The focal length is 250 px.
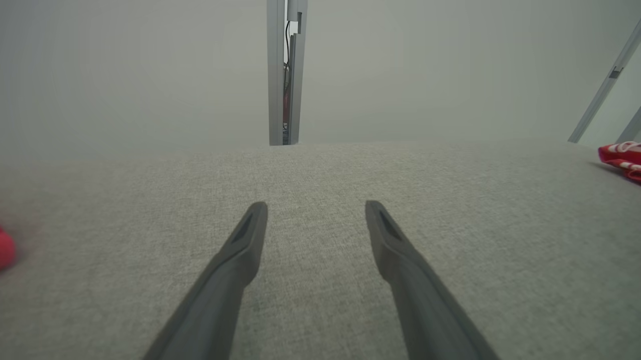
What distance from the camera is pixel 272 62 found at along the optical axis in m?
0.474

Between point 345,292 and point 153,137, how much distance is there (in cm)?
52.6

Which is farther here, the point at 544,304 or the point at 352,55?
the point at 352,55

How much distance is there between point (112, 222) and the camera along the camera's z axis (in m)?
0.139

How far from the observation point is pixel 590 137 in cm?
87.1

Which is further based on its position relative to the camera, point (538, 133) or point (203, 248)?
point (538, 133)

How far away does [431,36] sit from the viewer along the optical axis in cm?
52.9

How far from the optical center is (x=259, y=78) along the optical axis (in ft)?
1.575

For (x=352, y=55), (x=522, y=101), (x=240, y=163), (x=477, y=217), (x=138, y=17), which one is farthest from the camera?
(x=522, y=101)

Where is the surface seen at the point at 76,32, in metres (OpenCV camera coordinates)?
(-0.385, -0.248, 0.362)

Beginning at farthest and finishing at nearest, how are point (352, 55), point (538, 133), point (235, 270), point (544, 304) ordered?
point (538, 133), point (352, 55), point (544, 304), point (235, 270)

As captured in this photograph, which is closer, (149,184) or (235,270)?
(235,270)

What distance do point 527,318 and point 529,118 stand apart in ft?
2.892

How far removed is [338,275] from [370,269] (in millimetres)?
17

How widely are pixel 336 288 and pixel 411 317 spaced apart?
0.055 meters

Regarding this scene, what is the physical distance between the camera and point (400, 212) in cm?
16.7

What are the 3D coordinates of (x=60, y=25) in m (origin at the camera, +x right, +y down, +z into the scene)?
(-0.403, -0.255, 0.352)

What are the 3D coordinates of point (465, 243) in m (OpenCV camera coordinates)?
(0.087, 0.032, 0.146)

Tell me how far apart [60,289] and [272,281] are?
0.093m

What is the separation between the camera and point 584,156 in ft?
1.055

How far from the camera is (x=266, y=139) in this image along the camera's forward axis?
0.553 metres

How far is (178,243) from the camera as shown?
13.0 centimetres

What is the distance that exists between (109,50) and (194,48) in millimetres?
132
